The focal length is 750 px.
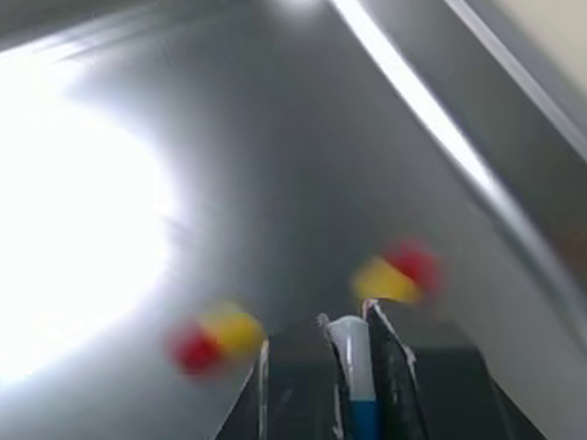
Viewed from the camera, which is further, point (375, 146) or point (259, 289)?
point (375, 146)

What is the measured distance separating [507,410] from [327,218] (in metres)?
0.139

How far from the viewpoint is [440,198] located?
20.9cm

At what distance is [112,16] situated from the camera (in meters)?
0.264

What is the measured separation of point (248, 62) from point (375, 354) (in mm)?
175

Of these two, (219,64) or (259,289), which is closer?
(259,289)

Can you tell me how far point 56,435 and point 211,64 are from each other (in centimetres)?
13.0

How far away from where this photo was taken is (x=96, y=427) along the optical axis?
0.574ft

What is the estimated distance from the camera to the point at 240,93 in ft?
0.791

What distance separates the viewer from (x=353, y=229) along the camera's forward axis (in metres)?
0.205

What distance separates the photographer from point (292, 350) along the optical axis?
8.0 centimetres

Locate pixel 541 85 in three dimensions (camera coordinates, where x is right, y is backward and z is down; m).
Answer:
(0.065, -0.201, -0.035)

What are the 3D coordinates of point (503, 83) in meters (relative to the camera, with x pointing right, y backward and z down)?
(0.057, -0.207, -0.037)

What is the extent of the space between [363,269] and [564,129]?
0.062 meters

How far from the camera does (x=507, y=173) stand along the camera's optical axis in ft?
0.673

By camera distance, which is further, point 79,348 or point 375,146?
point 375,146

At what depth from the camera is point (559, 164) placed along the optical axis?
19.2 centimetres

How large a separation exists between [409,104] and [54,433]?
0.454 feet

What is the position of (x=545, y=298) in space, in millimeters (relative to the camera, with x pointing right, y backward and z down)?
(63, -187, 20)

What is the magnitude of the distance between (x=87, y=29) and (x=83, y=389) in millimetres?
135

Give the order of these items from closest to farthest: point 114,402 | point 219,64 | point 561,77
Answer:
point 114,402, point 561,77, point 219,64

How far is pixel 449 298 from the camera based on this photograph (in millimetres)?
189

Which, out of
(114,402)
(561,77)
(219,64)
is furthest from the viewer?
(219,64)
